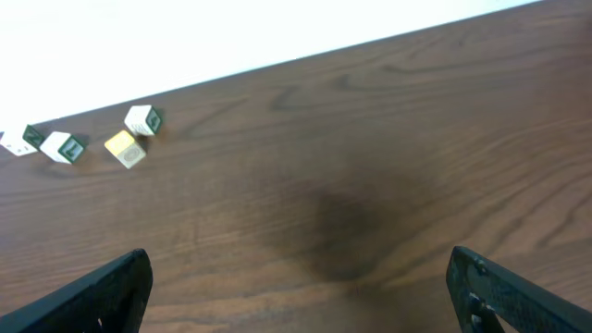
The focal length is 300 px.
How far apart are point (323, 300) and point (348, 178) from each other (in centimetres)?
13.1

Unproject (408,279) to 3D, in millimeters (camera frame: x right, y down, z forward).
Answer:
(102, 102, 265)

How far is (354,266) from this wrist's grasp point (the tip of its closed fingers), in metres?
0.201

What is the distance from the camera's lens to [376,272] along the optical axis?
272mm

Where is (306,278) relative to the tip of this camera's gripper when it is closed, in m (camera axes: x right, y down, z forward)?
(0.013, 0.070, 0.183)

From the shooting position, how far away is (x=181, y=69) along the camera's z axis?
1.427 feet

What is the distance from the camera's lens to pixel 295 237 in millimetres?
303

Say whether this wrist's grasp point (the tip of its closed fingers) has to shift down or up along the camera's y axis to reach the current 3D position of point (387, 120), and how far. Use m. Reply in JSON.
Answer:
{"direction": "up", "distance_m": 0.091}

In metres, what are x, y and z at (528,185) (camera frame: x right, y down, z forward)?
(0.239, 0.020, 0.301)

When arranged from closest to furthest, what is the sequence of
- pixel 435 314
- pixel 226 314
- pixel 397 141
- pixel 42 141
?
pixel 435 314, pixel 226 314, pixel 397 141, pixel 42 141

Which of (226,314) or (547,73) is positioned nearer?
(226,314)

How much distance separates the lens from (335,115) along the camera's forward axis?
0.392 meters

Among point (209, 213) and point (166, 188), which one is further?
point (166, 188)

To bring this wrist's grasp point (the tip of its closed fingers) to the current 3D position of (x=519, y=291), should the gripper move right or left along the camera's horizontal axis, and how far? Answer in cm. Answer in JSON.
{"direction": "right", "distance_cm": 5.1}

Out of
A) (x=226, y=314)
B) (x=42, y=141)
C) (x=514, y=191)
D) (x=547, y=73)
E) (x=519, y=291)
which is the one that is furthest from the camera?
(x=42, y=141)

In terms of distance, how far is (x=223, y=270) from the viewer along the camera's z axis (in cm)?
29.2

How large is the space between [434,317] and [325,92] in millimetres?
294

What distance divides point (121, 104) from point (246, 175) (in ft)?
0.856

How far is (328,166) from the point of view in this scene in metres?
0.347

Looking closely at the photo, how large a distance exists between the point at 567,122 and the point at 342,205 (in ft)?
0.908

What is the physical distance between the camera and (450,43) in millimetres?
445

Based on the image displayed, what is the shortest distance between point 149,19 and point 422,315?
0.437 m

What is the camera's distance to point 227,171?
36.2 centimetres

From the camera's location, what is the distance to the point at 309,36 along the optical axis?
439 mm

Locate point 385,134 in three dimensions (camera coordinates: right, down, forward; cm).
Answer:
(11.1, -3.7, 36.3)

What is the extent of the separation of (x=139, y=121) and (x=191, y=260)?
0.198m

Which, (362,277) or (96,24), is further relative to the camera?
(96,24)
